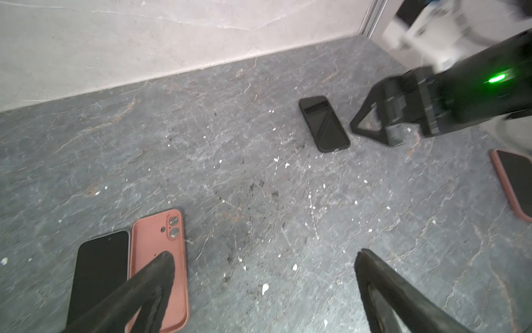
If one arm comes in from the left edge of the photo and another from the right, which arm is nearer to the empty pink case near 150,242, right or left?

Left.

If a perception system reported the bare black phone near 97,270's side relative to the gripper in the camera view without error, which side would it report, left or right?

Left.

